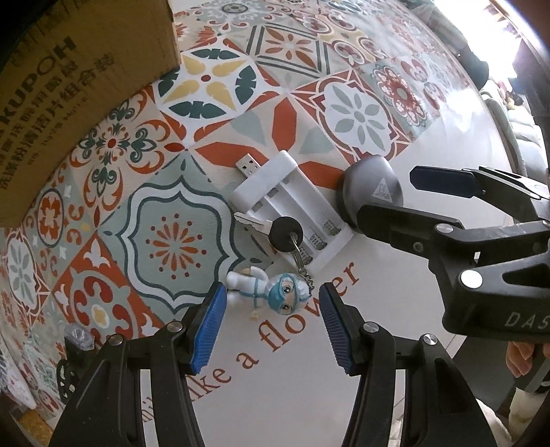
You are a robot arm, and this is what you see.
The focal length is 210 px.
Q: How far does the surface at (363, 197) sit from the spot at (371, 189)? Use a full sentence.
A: distance from the spot at (371, 189) to the surface at (363, 197) is roughly 0.8 centimeters
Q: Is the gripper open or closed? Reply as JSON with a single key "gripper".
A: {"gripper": "open"}
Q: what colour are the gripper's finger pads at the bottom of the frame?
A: The finger pads are blue.
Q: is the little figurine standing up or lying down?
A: lying down
